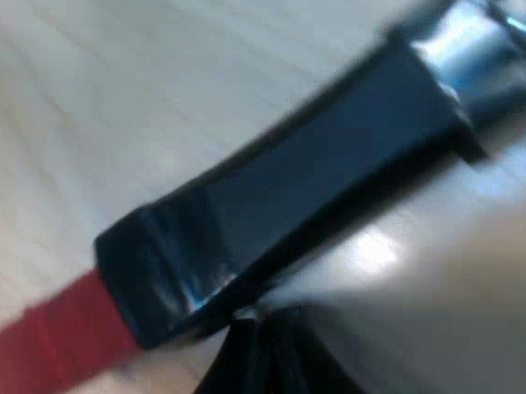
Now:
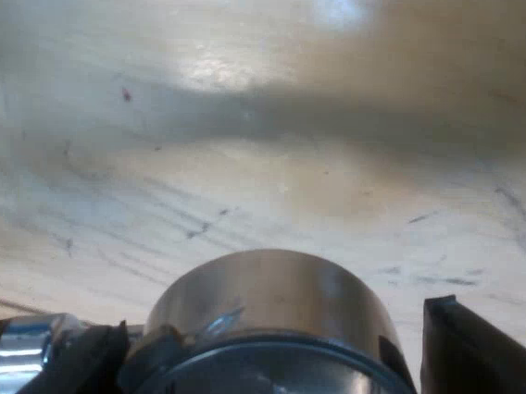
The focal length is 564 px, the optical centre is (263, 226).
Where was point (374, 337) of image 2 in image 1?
on the gripper
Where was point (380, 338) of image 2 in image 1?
on the gripper
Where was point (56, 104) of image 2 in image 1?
[161, 120]
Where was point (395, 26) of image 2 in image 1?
out of view
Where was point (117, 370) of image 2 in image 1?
on the gripper
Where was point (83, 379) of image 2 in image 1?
on the gripper
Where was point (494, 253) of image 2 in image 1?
out of view
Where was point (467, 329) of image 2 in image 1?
on the gripper
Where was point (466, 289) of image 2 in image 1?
out of view
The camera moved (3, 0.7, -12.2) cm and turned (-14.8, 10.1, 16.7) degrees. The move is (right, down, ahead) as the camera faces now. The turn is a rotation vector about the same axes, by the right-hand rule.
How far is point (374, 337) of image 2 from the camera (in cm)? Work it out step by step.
In image 1: it moves with the camera, so can't triangulate
Depth by eye ≈ 9.9 cm
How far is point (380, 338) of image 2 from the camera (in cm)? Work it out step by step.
In image 1: it moves with the camera, so can't triangulate
Depth by eye ≈ 10.1 cm
